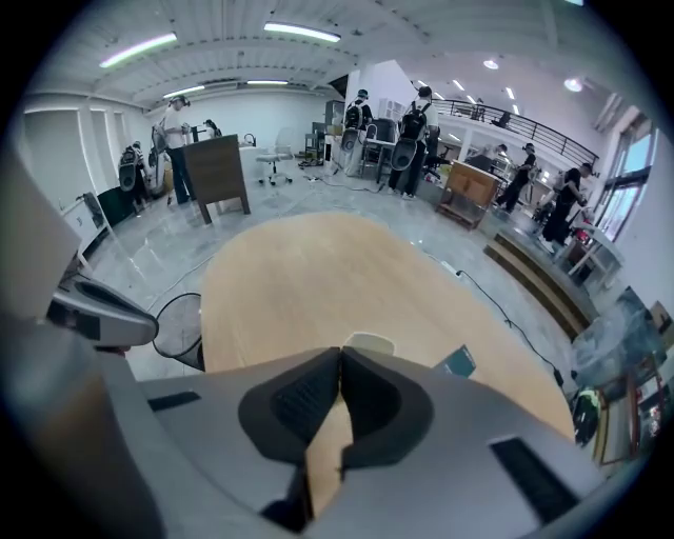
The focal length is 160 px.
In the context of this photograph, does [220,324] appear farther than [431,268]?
No

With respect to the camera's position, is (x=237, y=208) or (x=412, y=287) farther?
(x=237, y=208)

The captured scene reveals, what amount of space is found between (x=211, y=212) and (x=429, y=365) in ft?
7.13

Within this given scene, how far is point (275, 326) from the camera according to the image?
219 mm

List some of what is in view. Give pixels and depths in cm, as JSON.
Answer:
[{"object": "wooden table", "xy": [315, 263], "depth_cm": 32.5}]

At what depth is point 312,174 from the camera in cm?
286.8

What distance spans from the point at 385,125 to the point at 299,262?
4.05m

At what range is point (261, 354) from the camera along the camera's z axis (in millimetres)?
187

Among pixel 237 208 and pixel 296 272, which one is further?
pixel 237 208

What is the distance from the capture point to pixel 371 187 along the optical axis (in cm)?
245.1

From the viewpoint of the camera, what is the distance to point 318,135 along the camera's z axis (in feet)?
11.70

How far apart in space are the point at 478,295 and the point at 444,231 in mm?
936

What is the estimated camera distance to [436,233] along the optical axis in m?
1.53

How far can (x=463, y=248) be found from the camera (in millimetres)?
1376

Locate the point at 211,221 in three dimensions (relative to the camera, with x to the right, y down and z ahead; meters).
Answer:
(-1.262, -0.481, 1.259)

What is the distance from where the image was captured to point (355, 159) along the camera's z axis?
9.135 ft

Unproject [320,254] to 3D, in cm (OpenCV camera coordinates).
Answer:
(-4.5, -3.7, 35.0)

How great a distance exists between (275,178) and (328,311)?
9.031 feet
